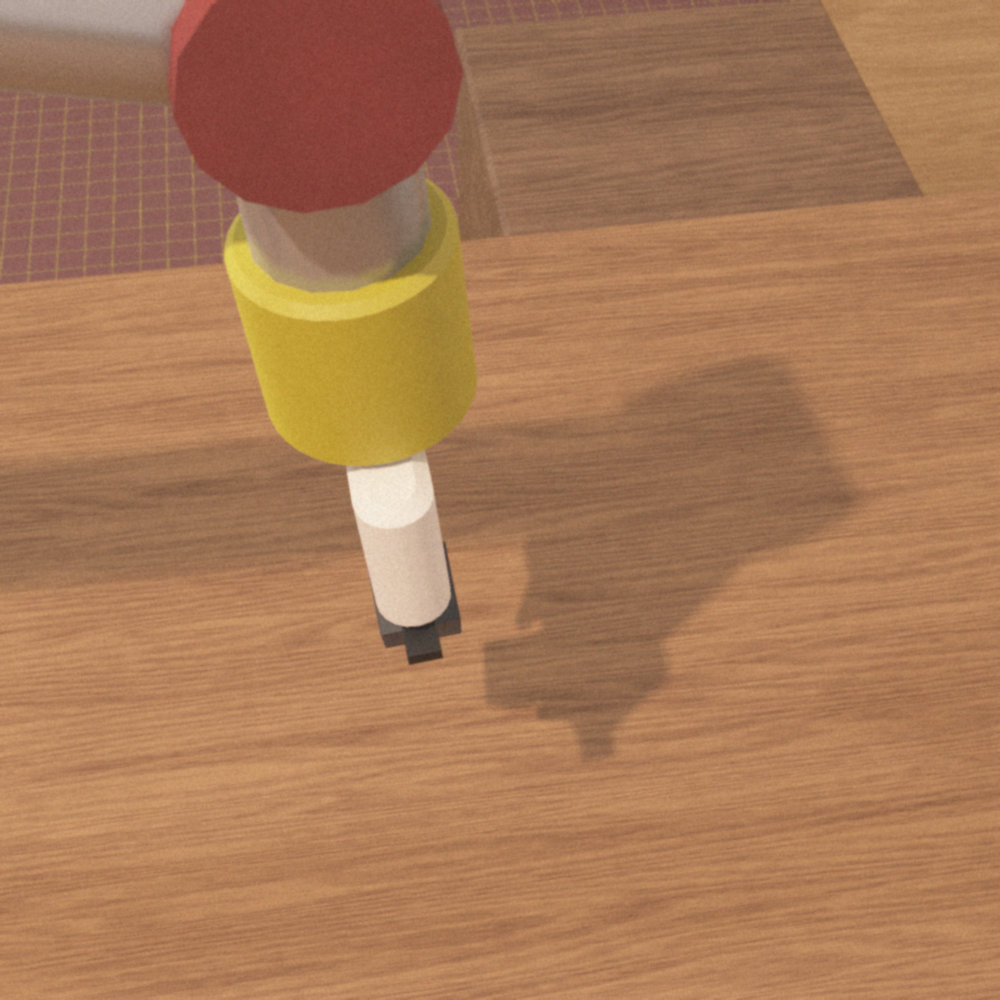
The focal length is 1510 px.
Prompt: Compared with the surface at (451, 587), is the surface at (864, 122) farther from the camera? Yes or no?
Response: yes

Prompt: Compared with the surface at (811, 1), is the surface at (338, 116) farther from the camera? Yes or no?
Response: no

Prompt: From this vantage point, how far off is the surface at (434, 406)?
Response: I'd estimate 443 mm.

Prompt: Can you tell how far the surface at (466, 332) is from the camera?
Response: Around 444 mm.

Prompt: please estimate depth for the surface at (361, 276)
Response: Estimated at 404 mm.

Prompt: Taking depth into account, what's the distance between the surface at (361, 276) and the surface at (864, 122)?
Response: 745 mm or so.

